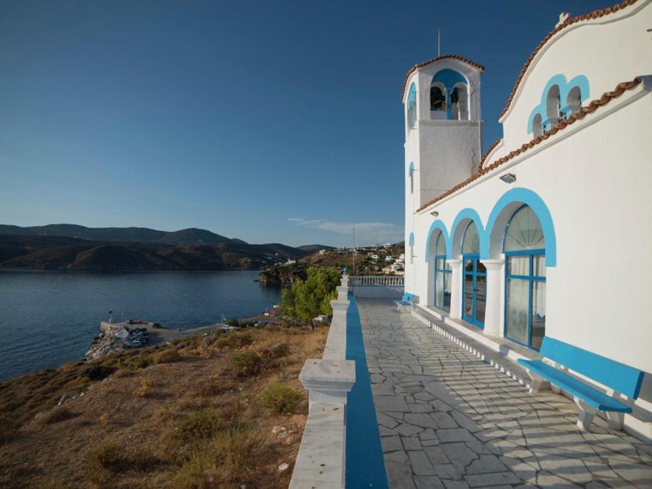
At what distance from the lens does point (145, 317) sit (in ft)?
210

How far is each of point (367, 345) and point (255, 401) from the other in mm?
2517

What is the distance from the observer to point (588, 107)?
12.4ft

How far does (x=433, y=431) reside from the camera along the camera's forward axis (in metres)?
3.60

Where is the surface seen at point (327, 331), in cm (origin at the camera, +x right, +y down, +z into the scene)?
(8, 312, 1203)

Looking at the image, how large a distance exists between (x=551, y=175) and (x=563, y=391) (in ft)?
9.93

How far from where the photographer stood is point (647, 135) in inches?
123

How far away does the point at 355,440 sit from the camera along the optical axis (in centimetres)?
339

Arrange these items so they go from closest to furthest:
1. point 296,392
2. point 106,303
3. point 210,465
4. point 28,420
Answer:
point 210,465
point 296,392
point 28,420
point 106,303

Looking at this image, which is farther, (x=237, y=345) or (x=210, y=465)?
(x=237, y=345)

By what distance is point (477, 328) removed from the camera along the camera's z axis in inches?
290

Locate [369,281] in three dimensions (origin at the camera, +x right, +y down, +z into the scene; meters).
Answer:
(2.52, 2.16, 19.10)

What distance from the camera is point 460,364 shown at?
591 centimetres

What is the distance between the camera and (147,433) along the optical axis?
5.80 m

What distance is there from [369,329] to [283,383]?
125 inches

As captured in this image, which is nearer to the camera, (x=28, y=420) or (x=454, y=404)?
(x=454, y=404)

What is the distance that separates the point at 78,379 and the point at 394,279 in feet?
62.5

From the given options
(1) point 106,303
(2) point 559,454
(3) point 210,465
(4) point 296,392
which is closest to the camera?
(2) point 559,454

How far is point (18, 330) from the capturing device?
51.0m

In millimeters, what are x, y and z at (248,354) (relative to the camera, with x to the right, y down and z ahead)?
(-1958, 2800, 8554)

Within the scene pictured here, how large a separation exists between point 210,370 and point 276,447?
5.89 meters

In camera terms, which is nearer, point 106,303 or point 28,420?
point 28,420

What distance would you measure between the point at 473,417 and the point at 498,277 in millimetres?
3476
